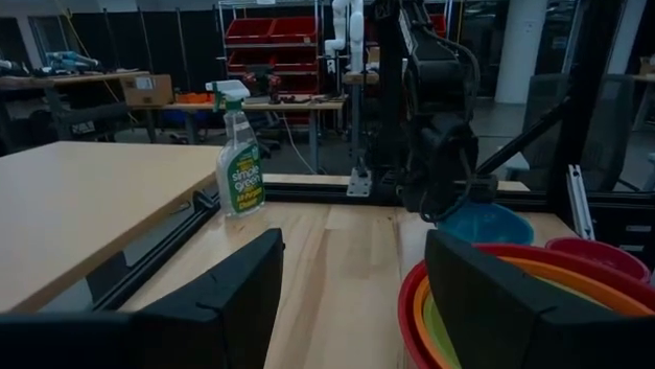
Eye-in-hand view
How far away does point 108,233 sit from the point where this was shot in millimeters?
Answer: 599 millimetres from the camera.
Which object lies further away from the lens, point 447,252 or point 382,335?
Answer: Point 382,335 is further.
I need the depth offset of point 584,208 relative to point 444,260, please. Give it in millimeters.
Answer: Point 584,208 sits 524 millimetres further back.
How far does point 370,185 lie from the point of view of this shot in millimeters?
Answer: About 794 millimetres.
Estimate how far point 584,208 lies from point 382,335 in the physical scene. Give it in millimeters.
Answer: Approximately 477 millimetres.
